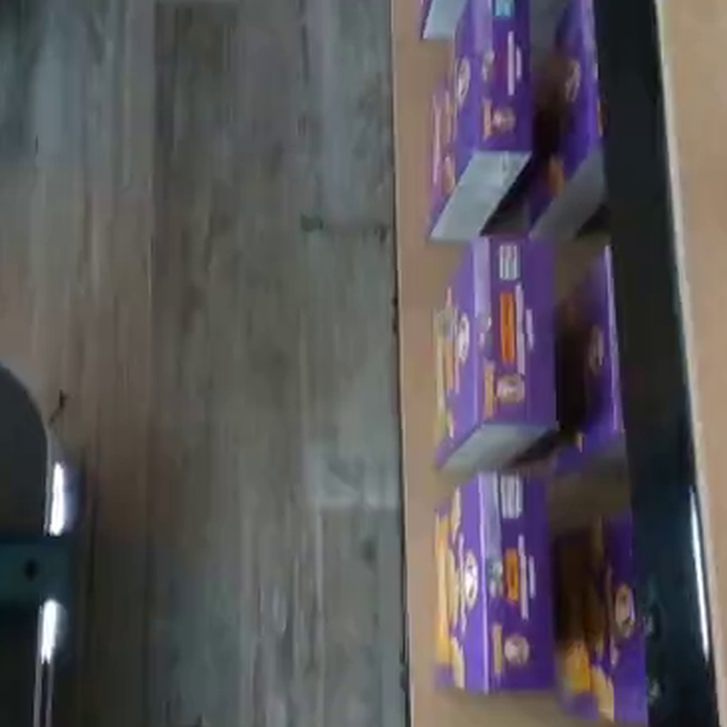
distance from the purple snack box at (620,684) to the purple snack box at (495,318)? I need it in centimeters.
26.1 cm

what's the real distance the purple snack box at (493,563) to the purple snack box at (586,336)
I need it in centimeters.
19.4 cm

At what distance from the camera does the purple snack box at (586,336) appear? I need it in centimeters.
88.9 cm

